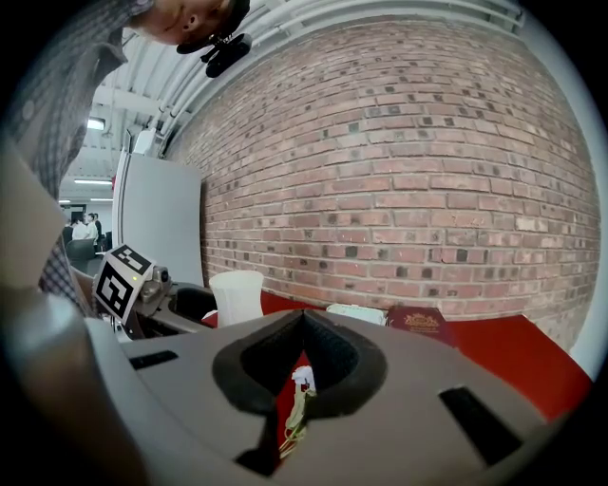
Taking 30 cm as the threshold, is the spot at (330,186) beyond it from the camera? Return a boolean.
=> true
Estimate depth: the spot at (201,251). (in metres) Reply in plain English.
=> The depth of the spot at (201,251) is 1.00 m.
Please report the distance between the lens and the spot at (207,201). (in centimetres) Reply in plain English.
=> Seen from the camera, the spot at (207,201) lies at a depth of 92 cm.
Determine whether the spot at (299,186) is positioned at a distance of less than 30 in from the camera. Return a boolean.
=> true
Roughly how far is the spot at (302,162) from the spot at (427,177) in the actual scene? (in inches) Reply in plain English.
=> distance from the spot at (302,162) to the spot at (427,177) is roughly 18 in
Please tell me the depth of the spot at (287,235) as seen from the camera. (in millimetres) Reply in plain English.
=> Relative to the camera, the spot at (287,235) sits at a depth of 607 mm.
